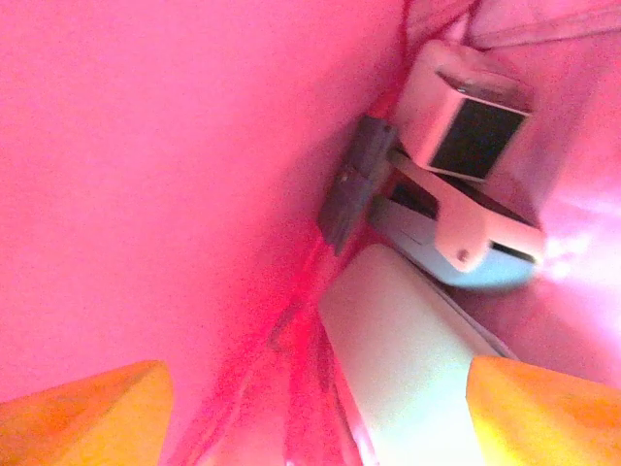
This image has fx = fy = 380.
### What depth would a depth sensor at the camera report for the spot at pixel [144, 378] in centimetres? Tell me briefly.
The spot at pixel [144, 378] appears at a camera distance of 8.1 cm.

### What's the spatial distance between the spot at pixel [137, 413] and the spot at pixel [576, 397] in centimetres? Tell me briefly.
Between the spot at pixel [137, 413] and the spot at pixel [576, 397], the distance is 8.7 cm.

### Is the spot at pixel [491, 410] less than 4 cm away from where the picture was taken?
no

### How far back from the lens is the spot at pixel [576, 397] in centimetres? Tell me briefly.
The spot at pixel [576, 397] appears at a camera distance of 7.3 cm.

